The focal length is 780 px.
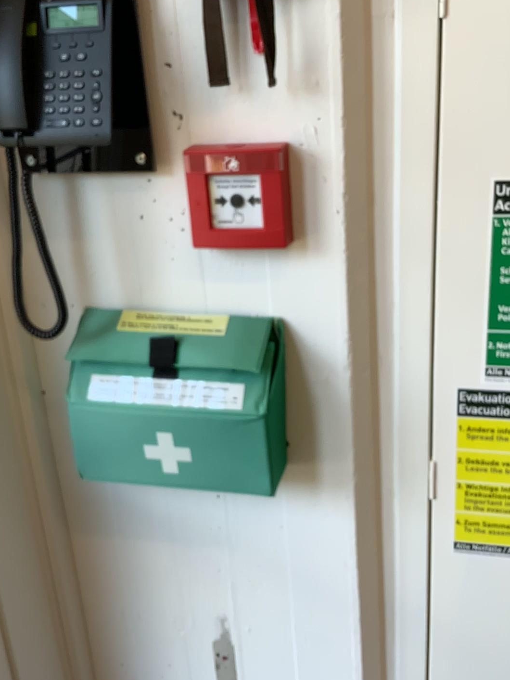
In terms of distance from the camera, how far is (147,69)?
3.35ft

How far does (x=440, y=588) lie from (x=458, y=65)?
80cm

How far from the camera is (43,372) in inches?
48.9

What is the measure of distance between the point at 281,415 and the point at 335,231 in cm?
30

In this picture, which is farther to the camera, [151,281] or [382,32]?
[151,281]

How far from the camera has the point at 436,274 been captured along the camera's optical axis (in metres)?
1.06

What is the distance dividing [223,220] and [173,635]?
78 centimetres

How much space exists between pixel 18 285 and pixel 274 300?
15.3 inches

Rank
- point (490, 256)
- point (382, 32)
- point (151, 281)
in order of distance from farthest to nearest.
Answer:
point (151, 281)
point (490, 256)
point (382, 32)

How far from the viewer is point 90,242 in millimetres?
1138

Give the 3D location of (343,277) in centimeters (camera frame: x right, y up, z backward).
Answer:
(12, 8, -106)

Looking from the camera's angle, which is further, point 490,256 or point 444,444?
point 444,444

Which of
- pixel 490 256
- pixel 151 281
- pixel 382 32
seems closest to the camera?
pixel 382 32

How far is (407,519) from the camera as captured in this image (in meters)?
1.23

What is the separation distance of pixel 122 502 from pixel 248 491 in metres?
0.28

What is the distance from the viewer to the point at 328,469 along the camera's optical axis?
3.85 feet

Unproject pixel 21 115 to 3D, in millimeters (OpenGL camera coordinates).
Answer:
(-295, 284, -992)

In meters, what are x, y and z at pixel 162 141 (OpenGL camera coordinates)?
(-0.12, 0.27, -1.05)

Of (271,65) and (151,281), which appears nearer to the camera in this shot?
(271,65)

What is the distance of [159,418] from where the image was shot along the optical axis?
110 cm

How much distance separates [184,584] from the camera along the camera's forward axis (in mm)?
1347

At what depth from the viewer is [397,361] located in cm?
113

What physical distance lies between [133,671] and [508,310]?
3.13ft
